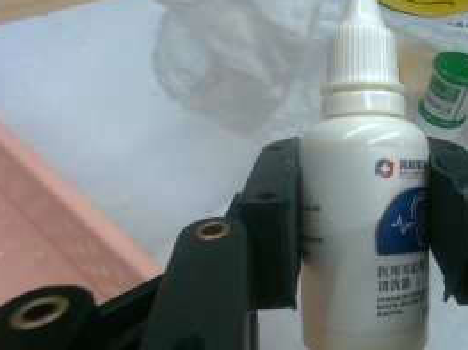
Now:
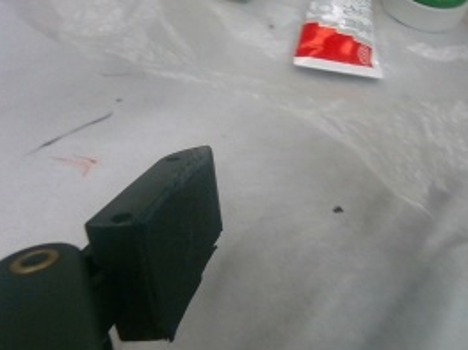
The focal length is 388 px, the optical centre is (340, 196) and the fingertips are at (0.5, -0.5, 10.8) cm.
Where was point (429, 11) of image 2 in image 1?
[441, 131]
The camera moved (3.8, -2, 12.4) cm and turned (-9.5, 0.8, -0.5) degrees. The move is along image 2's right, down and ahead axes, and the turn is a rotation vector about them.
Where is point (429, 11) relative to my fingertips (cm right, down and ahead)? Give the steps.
In image 1: (441, 131)
Lens distortion: small
With the camera's turn undone = (441, 131) rotated by (9.5, -0.8, 0.5) degrees = (440, 64)
Parallax in y = 64 - 11 = 53 px
Pixels from centre = 64 - 196 = -132 px
Depth = (focal length * move down - pixels from centre * move ahead) / parallax = (388 * (-2) - (-132) * 12.4) / 53 = (-776 - (-1636.8)) / 53 = 860.8 / 53 = 16.2 cm
Right of the camera = (x - centre x) * depth / focal length = (429 - 340) * 16.2 / 388 = 3.7 cm
Down from the camera = (y - centre y) * depth / focal length = (11 - 196) * 16.2 / 388 = -7.7 cm
From the fingertips = (right, down, depth) - fingertips = (3.7, -7.7, 16.2) - (0.5, -0.5, 10.8) = (3.2, -7.2, 5.4) cm
Between the fingers? no
